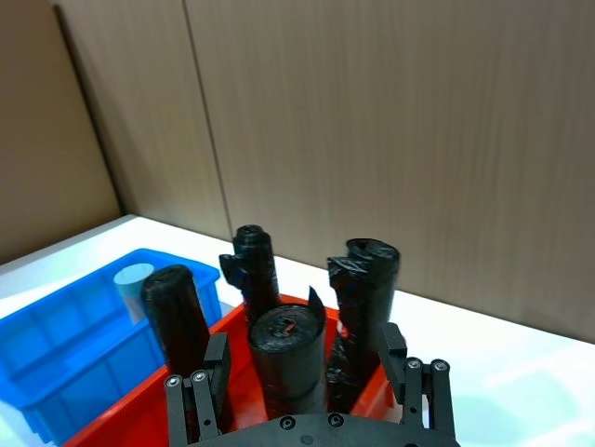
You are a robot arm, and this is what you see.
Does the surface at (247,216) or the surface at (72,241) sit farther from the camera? the surface at (72,241)
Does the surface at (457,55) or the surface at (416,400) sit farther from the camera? the surface at (457,55)
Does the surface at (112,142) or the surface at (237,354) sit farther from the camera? the surface at (112,142)
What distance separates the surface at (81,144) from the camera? roughly 846 mm
